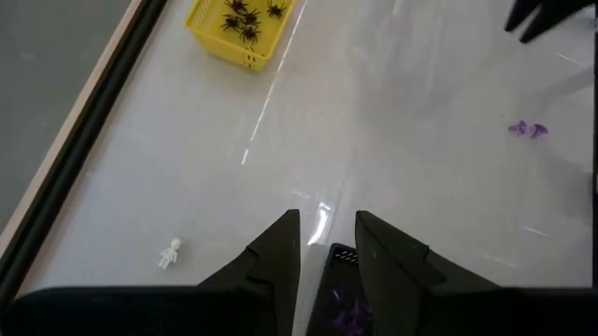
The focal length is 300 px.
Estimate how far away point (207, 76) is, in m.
0.41
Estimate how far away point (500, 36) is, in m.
0.53
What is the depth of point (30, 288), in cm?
32.6
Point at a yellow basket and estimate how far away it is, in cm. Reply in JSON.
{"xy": [249, 55], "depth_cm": 38.3}
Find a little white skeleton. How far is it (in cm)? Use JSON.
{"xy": [169, 253], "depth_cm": 35.1}
